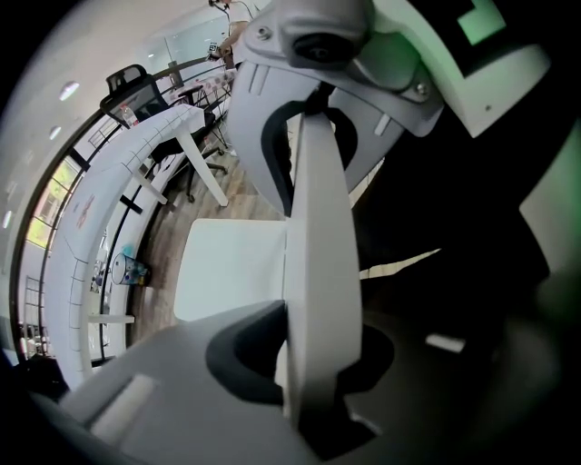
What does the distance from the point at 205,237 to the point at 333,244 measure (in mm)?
547

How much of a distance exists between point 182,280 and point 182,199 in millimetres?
1009

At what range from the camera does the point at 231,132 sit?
0.076 m

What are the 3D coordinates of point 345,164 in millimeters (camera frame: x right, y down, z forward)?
(42, -54, 99)

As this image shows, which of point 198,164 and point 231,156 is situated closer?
point 198,164

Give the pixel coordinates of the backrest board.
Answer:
[318, 272]

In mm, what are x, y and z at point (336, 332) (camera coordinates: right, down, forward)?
(13, 30, 34)

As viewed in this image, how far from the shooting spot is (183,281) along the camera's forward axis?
0.399 m

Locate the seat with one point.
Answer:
[227,272]

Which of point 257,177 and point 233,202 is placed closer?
point 257,177

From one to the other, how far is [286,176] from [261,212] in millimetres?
937

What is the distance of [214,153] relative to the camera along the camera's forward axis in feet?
4.164

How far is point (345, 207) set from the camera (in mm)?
56

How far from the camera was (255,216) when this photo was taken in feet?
3.258

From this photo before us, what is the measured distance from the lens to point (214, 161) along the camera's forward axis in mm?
1222

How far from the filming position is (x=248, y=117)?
0.224ft

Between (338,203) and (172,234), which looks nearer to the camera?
(338,203)

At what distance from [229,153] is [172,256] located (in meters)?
1.151

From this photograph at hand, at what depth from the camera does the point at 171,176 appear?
3.407 ft
